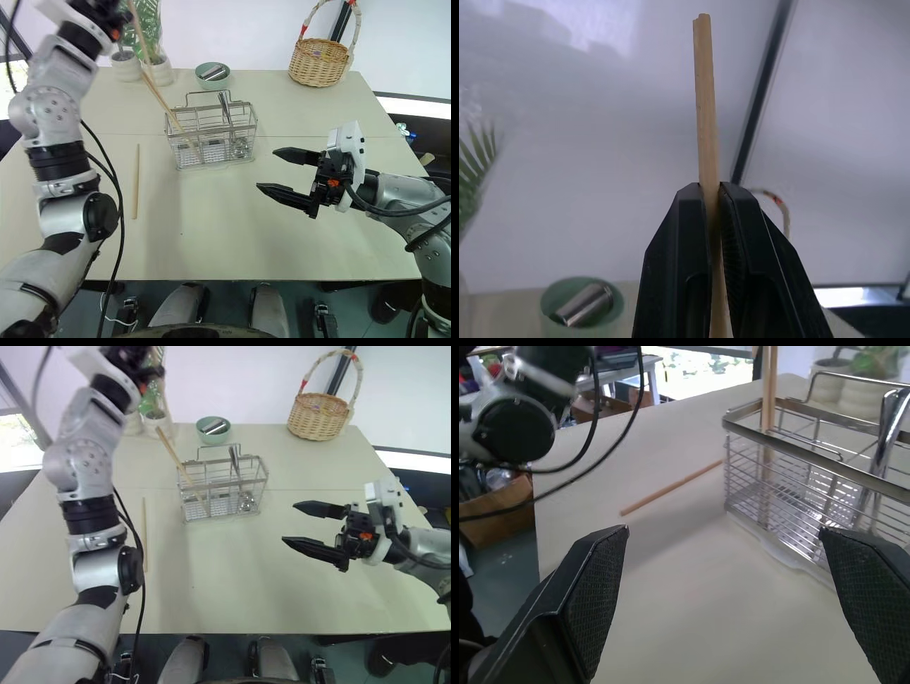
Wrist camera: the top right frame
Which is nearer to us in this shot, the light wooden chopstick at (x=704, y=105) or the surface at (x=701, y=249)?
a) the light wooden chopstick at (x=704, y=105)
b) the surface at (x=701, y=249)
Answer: b)
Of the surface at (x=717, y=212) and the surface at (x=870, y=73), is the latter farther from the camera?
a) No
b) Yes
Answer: b)
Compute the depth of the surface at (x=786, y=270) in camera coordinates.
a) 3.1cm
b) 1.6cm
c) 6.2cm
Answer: c)
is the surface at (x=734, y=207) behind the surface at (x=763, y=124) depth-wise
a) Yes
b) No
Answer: b)
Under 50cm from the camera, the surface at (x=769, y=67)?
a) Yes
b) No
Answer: b)
